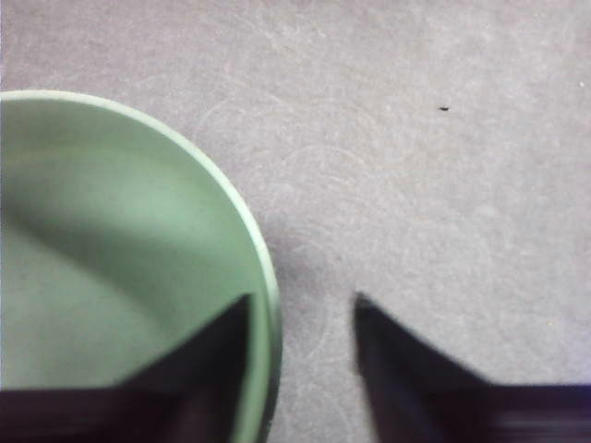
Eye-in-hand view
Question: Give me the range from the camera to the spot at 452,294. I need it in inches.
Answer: Somewhere near 9.5 in.

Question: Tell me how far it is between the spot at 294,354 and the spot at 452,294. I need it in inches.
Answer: Somewhere around 3.8 in.

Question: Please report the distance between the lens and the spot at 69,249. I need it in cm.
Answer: I'd say 14.1 cm.

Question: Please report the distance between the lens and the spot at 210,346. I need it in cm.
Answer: It's 9.6 cm away.

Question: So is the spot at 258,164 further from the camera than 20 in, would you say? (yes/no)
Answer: No.

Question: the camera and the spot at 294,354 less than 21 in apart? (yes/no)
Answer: Yes.

